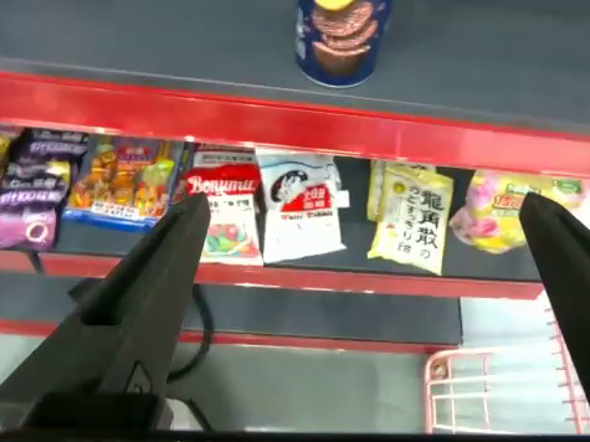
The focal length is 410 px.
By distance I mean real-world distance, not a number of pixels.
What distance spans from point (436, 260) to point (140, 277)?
2.205ft

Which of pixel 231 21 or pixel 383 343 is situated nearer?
pixel 231 21

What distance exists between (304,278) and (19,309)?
2.536ft

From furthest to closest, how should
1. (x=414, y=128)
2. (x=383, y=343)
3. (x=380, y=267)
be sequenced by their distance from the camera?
(x=383, y=343) → (x=380, y=267) → (x=414, y=128)

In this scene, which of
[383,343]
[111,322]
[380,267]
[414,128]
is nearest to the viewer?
[111,322]

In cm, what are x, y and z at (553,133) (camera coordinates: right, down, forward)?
(22.0, -7.5, 33.0)

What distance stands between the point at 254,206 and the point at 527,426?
0.93 meters

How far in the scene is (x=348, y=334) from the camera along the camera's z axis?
3.425 feet

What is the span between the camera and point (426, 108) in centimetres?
32.1

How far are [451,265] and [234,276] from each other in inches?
15.14

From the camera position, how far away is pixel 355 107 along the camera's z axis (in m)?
0.32

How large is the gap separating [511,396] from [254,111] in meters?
1.08

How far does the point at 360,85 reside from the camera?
1.063ft

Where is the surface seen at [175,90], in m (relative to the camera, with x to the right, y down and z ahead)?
(-0.091, -0.101, 0.325)

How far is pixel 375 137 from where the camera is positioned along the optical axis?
329mm

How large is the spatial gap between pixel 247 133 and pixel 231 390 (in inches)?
35.91

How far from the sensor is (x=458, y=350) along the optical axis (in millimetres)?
1028

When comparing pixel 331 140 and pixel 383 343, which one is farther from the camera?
pixel 383 343

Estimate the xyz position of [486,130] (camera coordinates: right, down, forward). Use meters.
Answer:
(0.157, -0.074, 0.323)

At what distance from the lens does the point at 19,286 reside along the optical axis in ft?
3.53

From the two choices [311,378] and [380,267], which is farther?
[311,378]

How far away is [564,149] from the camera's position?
0.34 m

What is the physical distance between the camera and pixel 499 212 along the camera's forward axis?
646mm
